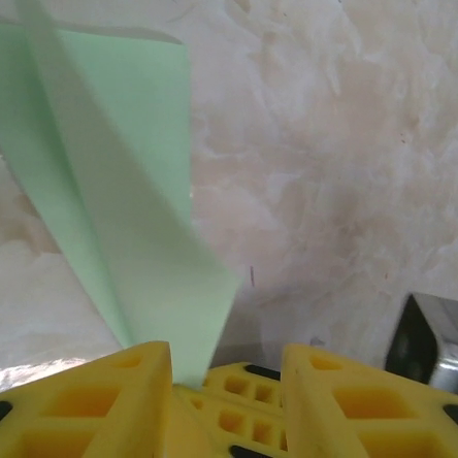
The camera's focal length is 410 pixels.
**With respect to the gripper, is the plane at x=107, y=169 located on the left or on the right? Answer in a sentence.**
Horizontally, the plane at x=107, y=169 is offset from the gripper to the left.

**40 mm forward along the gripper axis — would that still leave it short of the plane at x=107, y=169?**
Yes.

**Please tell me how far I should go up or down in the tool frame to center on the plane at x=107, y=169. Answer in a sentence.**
The TCP, moving up or down in the gripper frame to center on the plane at x=107, y=169, needs to go 22 mm up.

